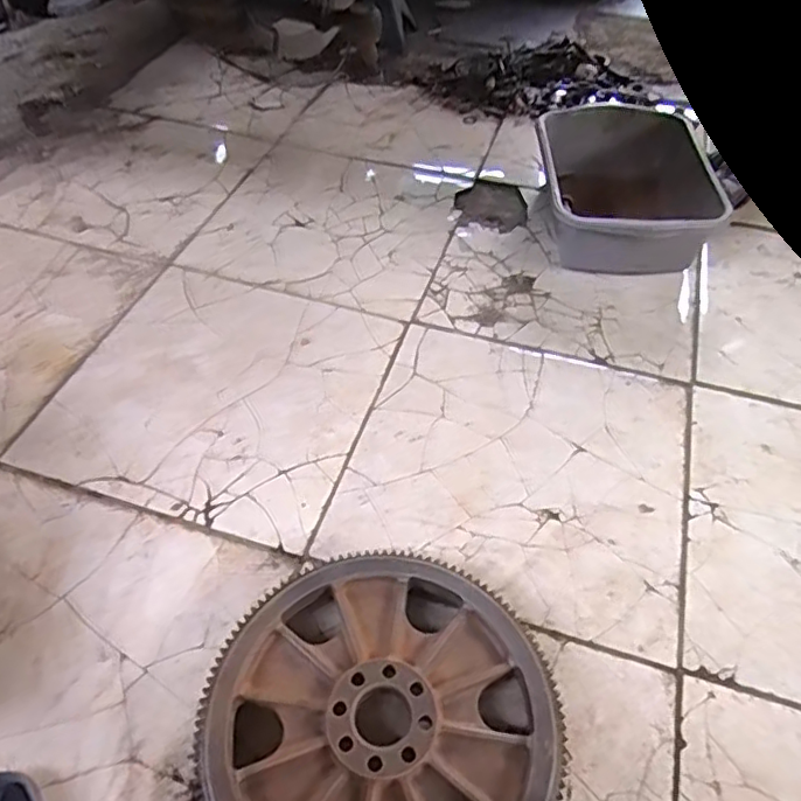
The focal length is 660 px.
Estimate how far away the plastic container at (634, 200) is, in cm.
109.4
